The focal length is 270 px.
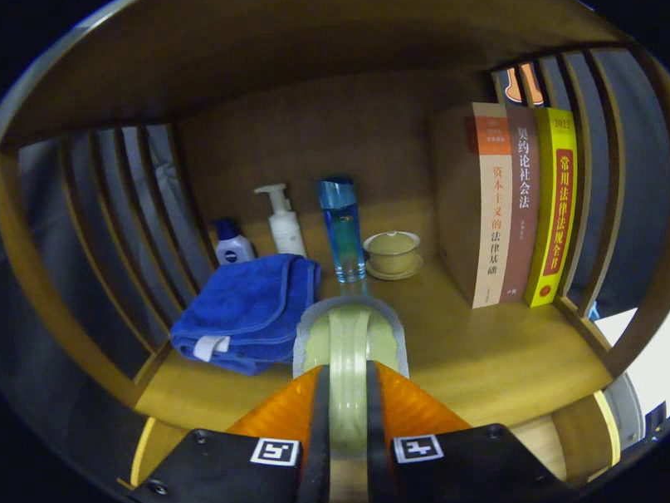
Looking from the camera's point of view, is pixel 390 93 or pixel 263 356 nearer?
pixel 263 356

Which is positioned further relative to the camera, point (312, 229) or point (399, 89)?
point (312, 229)

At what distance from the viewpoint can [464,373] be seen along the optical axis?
225 millimetres

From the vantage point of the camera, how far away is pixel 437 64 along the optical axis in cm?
29.9

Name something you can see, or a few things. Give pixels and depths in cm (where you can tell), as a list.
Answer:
- small blue-and-white bottle (233, 243): 44.2 cm
- clear blue bottle (345, 229)
- saucer (395, 277): 40.6 cm
- white pump bottle (285, 221): 42.4 cm
- folded blue towel (249, 308): 29.3 cm

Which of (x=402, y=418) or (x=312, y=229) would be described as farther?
(x=312, y=229)

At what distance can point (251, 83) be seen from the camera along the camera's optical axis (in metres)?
0.315

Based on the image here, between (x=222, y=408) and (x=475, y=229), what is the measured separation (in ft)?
1.195

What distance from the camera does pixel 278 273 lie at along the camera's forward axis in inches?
12.77

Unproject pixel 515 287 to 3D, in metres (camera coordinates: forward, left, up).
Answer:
(0.298, -0.237, -0.052)

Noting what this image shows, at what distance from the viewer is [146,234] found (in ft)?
1.050

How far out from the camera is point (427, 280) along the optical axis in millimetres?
405

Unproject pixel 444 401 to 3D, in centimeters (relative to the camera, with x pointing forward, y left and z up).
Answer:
(20.0, -10.0, -15.9)

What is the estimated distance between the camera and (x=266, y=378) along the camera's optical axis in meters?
0.267

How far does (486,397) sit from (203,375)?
317mm

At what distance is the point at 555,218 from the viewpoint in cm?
22.5

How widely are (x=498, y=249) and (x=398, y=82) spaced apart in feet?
1.054

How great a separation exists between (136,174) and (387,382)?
0.419 meters
